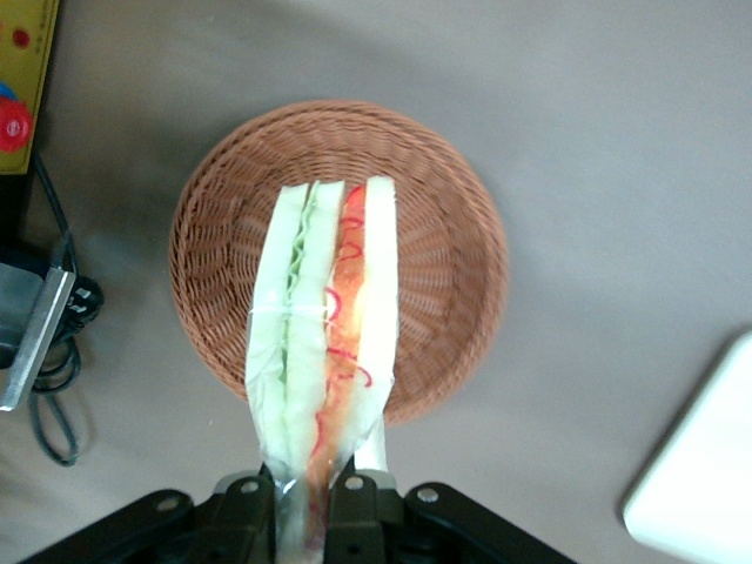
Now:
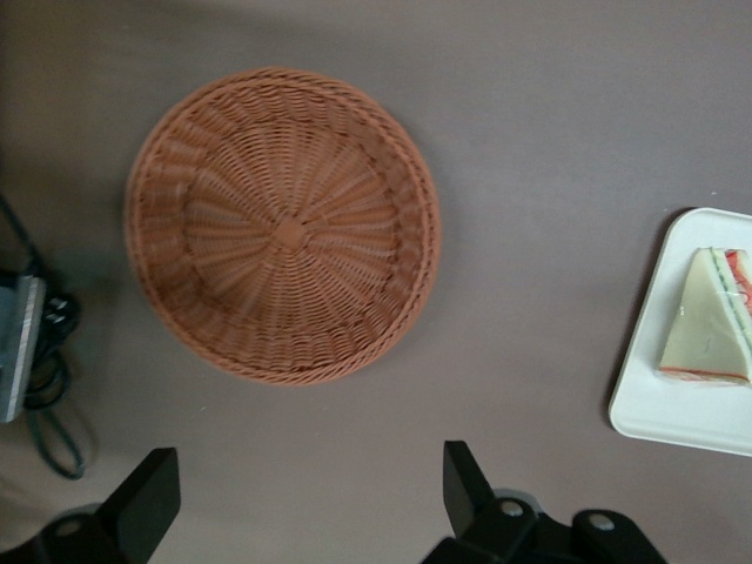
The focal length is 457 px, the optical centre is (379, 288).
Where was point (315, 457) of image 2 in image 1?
hidden
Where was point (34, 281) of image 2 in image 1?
[64, 275]
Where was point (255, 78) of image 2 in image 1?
[344, 110]
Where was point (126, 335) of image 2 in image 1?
[146, 335]
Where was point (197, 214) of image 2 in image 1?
[246, 230]
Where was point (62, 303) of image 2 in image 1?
[87, 293]
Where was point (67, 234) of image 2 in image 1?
[105, 221]
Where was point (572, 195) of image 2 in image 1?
[642, 290]
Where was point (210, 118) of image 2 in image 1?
[285, 139]
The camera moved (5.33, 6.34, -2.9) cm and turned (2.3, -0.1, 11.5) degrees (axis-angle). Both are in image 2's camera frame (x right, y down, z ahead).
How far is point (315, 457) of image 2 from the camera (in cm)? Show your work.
Match in image 1: hidden, so can't triangulate
Estimated depth ~ 53.9 cm
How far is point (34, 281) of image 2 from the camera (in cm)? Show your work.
Match in image 1: (64, 275)
Lens distortion: small
With the camera's turn undone = (64, 275) rotated by (-2.3, 0.1, -11.5) degrees = (70, 356)
Disparity in y = 356 - 281 = 75 px
Pixels from centre = 356 - 288 = 68 px
Depth = (focal length * move down - pixels from centre * move ahead) / disparity = (457 * 6.34 - 68 * (-2.9)) / 75 = (2897.38 - (-197.2)) / 75 = 3094.58 / 75 = 41.3 cm
